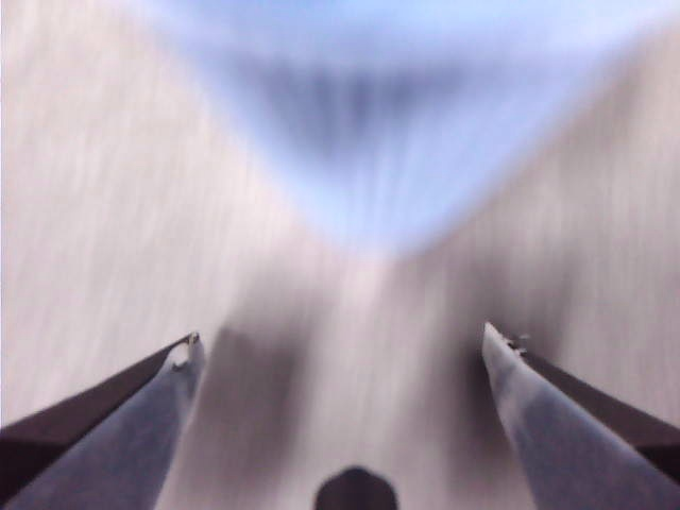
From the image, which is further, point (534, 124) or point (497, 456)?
point (534, 124)

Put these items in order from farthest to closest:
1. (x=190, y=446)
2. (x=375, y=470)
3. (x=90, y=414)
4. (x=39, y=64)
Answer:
(x=39, y=64)
(x=375, y=470)
(x=190, y=446)
(x=90, y=414)

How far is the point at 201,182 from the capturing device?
0.504ft

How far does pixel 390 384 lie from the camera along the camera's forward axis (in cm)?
13.4

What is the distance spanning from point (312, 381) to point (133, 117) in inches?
4.20

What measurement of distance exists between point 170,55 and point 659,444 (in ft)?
0.577

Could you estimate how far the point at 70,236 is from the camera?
0.150m

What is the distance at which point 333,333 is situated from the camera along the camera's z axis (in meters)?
0.138

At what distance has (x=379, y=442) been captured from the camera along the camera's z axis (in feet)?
0.425

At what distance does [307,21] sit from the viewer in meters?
0.171

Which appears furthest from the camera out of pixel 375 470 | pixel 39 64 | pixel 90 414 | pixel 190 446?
pixel 39 64

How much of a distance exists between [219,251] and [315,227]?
30 millimetres

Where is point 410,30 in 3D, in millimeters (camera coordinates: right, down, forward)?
(22, -78, 168)

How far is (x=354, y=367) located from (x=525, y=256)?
6.0cm

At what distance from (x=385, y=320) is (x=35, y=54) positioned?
0.156 meters

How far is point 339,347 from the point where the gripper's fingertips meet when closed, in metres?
0.004

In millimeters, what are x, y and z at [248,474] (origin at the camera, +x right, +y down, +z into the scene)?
(-27, 59, 129)

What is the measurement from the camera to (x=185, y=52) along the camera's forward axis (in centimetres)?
17.0

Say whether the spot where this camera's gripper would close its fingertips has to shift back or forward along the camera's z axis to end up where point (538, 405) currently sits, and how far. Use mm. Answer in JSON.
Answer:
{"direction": "back", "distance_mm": 41}

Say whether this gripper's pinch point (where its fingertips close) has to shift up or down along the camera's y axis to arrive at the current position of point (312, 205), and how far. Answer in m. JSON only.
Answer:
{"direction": "up", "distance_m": 0.041}

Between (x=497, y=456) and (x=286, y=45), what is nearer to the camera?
(x=497, y=456)

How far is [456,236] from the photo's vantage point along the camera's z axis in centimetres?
14.5

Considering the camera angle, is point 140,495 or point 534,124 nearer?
point 140,495

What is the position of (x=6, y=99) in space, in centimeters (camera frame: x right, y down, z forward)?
(-11.8, -5.3, 16.6)

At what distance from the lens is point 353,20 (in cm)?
17.0

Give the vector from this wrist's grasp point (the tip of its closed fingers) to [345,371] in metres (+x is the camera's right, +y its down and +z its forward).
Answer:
(-0.001, 0.007, 0.001)

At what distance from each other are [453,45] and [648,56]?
0.219 ft
